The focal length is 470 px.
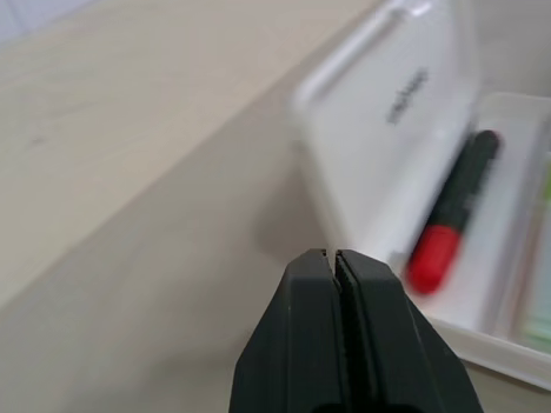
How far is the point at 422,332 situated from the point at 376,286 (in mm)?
10

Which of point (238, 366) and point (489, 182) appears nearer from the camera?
point (238, 366)

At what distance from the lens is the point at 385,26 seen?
0.200 m

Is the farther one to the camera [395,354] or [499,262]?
[499,262]

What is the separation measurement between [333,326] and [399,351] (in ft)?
0.034

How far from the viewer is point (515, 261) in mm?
201

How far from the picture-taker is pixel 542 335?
16.5cm

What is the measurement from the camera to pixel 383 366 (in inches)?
2.37

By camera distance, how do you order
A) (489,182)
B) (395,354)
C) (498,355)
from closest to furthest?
(395,354), (498,355), (489,182)

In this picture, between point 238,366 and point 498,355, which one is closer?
point 238,366

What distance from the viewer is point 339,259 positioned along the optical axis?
0.288 ft

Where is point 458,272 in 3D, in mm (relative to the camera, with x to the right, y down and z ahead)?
(82, 30, 202)

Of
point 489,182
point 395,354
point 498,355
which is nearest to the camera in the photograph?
point 395,354

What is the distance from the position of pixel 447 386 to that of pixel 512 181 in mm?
213

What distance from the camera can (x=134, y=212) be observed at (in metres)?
0.287

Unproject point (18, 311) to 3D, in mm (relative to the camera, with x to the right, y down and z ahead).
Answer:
(-131, 54, 238)

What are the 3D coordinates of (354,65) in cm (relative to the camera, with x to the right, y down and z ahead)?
(3.1, -5.5, 18.2)

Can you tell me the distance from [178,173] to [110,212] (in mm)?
50

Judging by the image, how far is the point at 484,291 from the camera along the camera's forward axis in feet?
0.629

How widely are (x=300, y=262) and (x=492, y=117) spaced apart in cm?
25.7

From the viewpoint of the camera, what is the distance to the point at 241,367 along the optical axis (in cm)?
6.4

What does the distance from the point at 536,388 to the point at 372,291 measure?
128 mm

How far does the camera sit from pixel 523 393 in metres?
0.157
